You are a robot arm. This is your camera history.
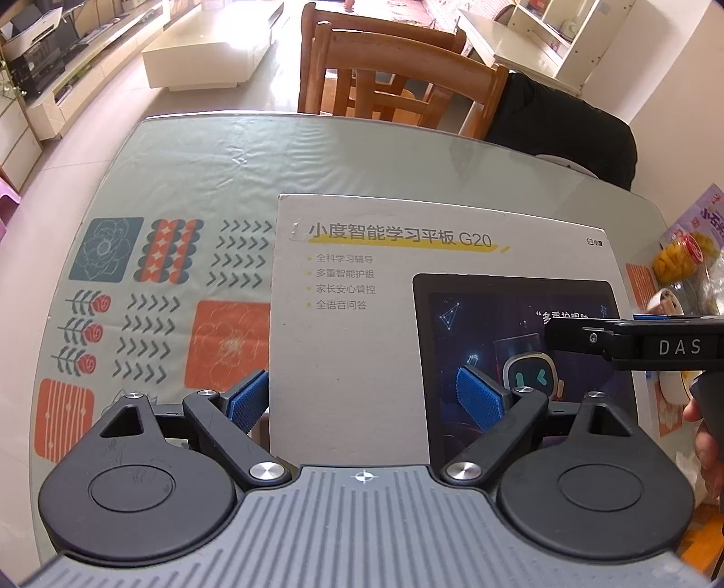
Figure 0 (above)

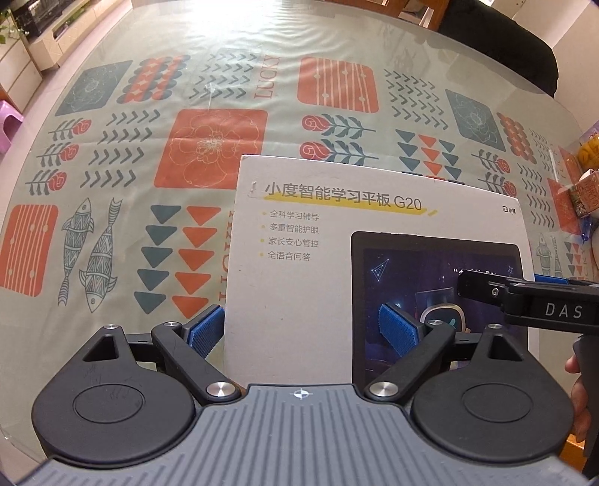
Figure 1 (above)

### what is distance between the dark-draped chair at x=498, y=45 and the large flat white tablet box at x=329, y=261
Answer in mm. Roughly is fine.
805

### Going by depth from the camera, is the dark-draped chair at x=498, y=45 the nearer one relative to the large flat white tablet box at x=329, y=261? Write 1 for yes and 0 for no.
0

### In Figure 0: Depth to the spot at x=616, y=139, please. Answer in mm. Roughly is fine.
619

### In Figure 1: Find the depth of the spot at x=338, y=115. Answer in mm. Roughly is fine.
290

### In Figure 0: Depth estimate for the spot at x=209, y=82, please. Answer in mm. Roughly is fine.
1568

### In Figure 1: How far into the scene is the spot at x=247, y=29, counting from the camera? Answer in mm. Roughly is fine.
328

